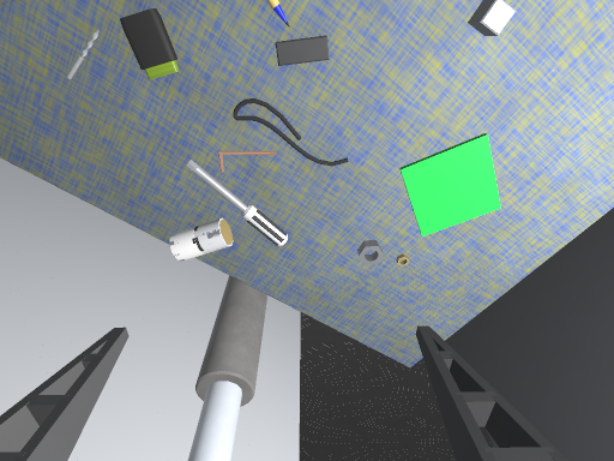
**left/right + up/down from the gripper axis to the block at column 302, row 51
Use cm. Round it.**
That's 1 centimeter right and 9 centimeters up.

**If I want the fingers aimed exactly at the point at column 330, row 19, how do I shift them without going forward? Use cm. Round it.**
Needs 4 centimeters right and 11 centimeters up to point at the point at column 330, row 19.

**need to line the fingers up with the hex key, which way, left or right?**
From what I can see, left.

**find the forward offset of the tile at column 452, row 185 from the fingertips along the gripper's pointing direction
Use cm. Round it.**
Roughly 25 centimeters ahead of the tips.

**I need to line up with the plug. How far sideways? Use cm. Round it.**
Roughly 12 centimeters left for the plug.

**How far should the end effector advance along its axis to be level with the block at column 302, row 51? Use cm. Round it.**
Still 23 centimeters.

**How should I move, left or right, to get my gripper in line with the nut at column 369, row 257?**
Confirmed: right.

**Which direction and how far sideways to align the fingertips with the tile at column 452, row 185? Use cm. Round it.**
It comes to 17 centimeters right.

